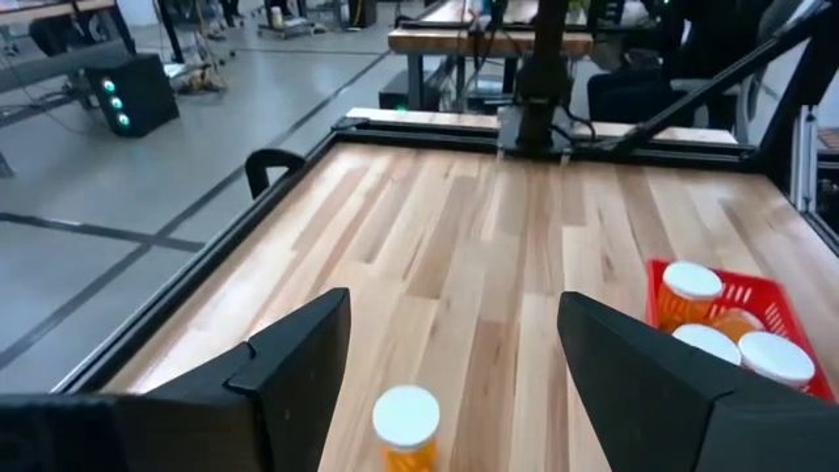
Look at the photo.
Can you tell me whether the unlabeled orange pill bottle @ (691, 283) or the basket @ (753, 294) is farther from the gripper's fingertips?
The basket

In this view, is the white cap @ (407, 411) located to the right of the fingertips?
No

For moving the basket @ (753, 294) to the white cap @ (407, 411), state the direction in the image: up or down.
Down

